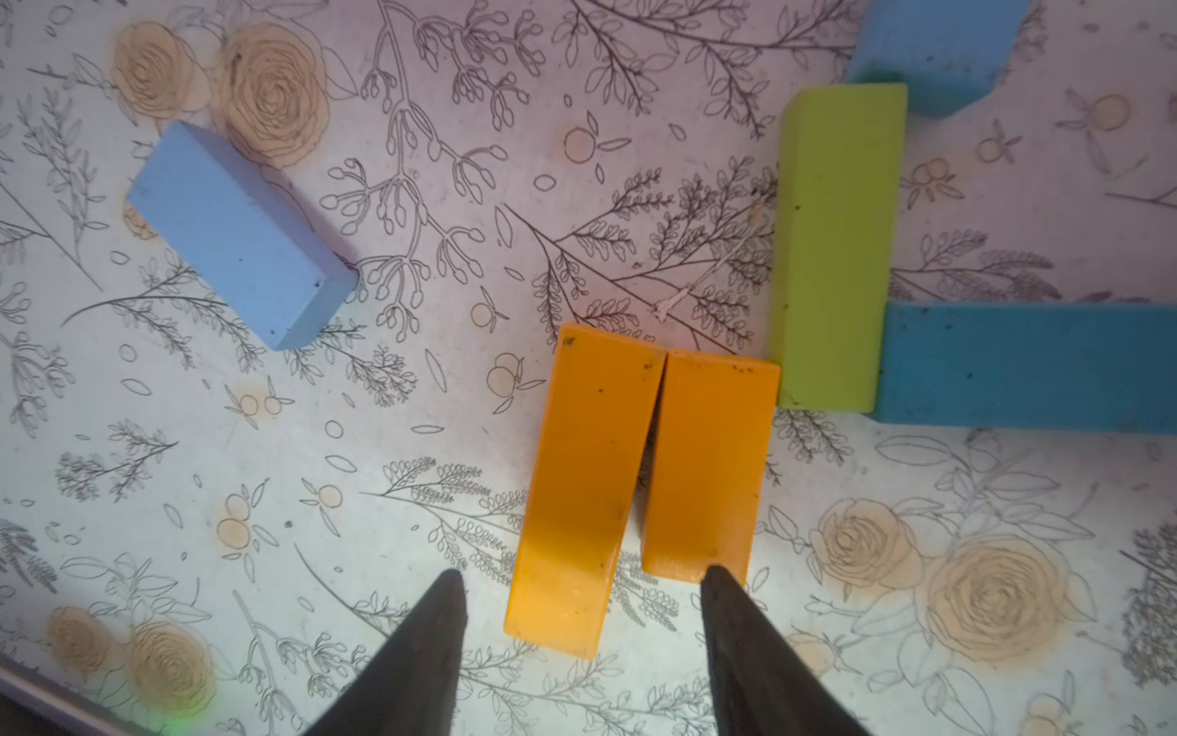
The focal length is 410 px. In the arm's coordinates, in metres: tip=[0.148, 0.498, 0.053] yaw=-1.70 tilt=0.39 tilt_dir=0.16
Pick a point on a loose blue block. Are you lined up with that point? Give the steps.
Loose blue block: pixel (235, 235)
Spot straight below the gripper: (593, 541)
Offset right in the picture: about -0.103 m
Offset up in the picture: about 0.081 m
Picture right, in the arm's axes = (cos(yaw), sin(yaw)) = (cos(-1.70), sin(-1.70)) = (-0.129, -0.992)
Picture up, in the arm's axes = (-sin(yaw), cos(yaw)) = (0.992, -0.129)
Move = offset right * picture right + offset up * picture up = -0.103 * (-0.129, -0.992) + 0.081 * (0.992, -0.129) = (0.094, 0.092) m
Target = tip + move = (0.148, 0.498) + (0.094, 0.092) = (0.242, 0.590) m
Distance to move = sqrt(0.094^2 + 0.092^2) = 0.132 m
Lined up (within 0.02 m)? 0.132 >= 0.02, so no
